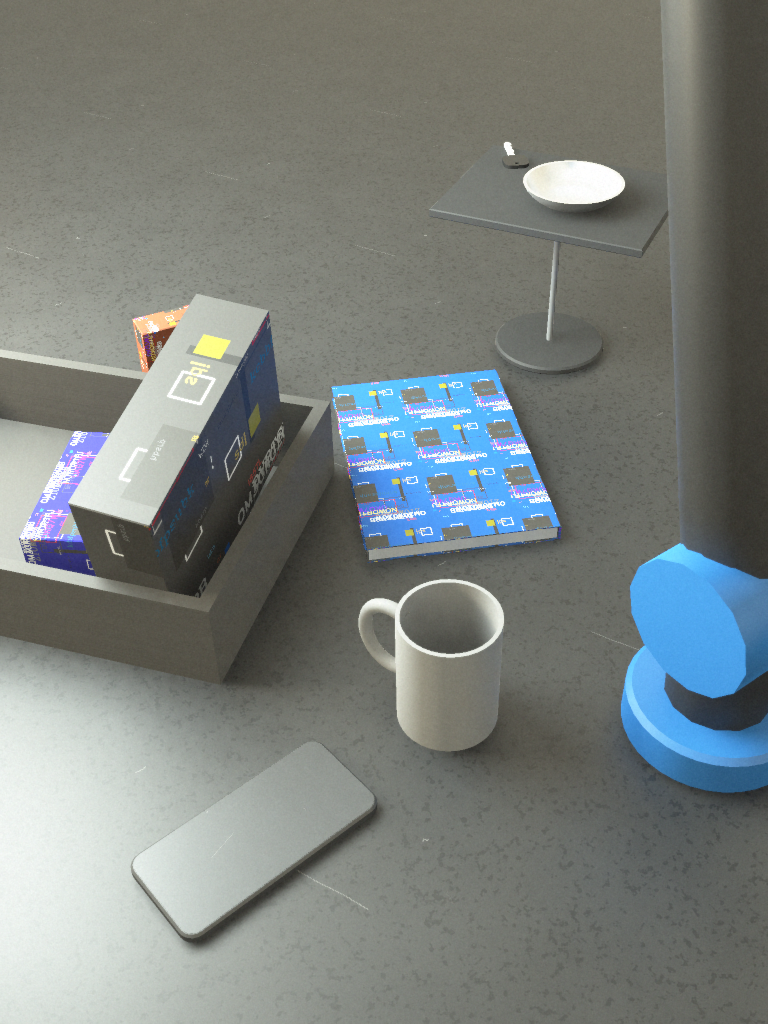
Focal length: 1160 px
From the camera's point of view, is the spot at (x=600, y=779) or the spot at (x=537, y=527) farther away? The spot at (x=537, y=527)
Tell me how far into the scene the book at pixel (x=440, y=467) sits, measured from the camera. 1.012 m
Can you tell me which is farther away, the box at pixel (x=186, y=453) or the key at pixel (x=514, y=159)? The key
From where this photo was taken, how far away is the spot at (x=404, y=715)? 0.798 m
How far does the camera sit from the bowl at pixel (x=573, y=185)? 1.079 m
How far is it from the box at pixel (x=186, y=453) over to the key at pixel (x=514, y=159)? 0.526 m
